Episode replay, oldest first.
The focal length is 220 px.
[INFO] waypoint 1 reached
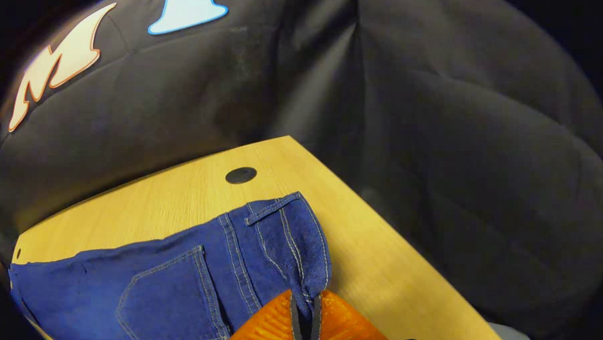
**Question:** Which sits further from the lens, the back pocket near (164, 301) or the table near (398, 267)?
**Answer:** the table

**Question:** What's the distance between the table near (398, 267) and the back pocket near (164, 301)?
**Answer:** 250 mm

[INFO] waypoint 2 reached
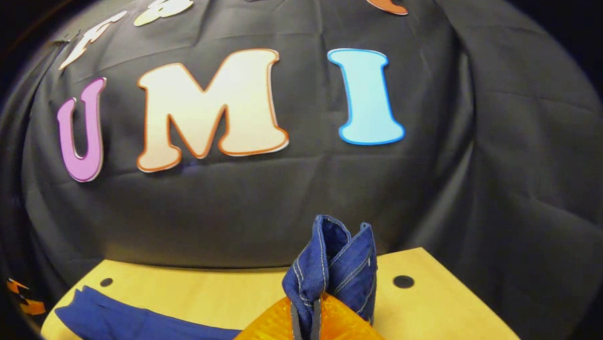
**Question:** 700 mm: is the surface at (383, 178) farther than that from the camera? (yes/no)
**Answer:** no

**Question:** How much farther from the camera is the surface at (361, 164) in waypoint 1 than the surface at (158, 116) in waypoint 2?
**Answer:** 327 mm

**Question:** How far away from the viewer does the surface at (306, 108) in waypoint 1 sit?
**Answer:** 582 mm

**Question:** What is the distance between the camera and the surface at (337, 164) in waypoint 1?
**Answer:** 717 mm

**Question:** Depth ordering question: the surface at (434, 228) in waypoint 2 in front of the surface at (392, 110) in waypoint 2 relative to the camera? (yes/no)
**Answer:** no

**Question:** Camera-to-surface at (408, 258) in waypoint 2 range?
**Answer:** 500 mm

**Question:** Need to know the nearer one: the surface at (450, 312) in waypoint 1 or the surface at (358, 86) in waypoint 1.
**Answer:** the surface at (450, 312) in waypoint 1

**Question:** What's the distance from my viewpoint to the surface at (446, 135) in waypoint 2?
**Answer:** 492 mm

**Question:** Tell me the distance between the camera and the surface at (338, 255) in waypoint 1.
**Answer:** 216 mm

